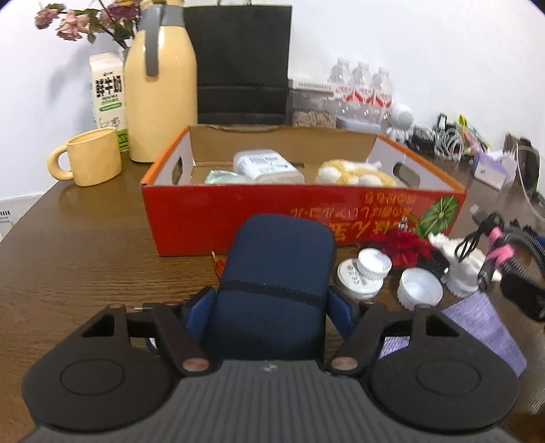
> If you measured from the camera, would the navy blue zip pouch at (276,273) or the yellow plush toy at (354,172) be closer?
The nearer one is the navy blue zip pouch.
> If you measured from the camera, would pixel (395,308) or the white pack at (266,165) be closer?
The nearer one is pixel (395,308).
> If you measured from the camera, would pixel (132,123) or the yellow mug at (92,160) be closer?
The nearer one is the yellow mug at (92,160).
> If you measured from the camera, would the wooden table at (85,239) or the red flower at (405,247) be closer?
The nearer one is the red flower.
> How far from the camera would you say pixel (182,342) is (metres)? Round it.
Somewhere near 0.07 m.
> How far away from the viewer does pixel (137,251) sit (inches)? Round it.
About 9 in.
